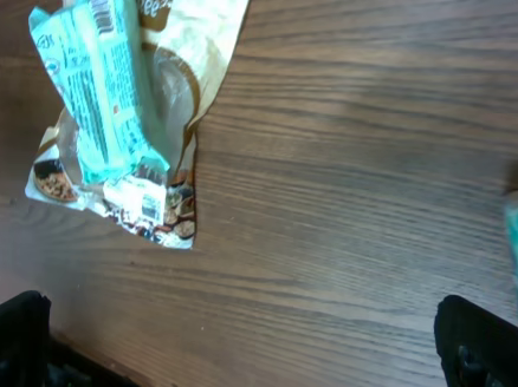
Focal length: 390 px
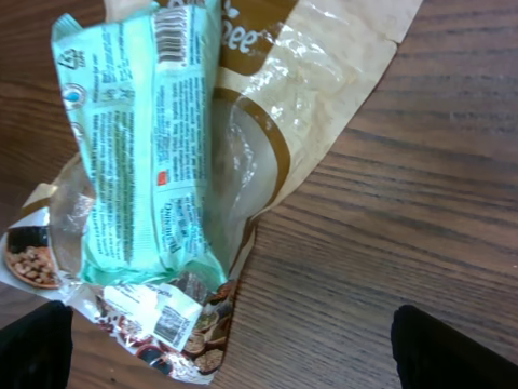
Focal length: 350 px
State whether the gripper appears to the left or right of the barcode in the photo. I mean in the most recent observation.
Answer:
right
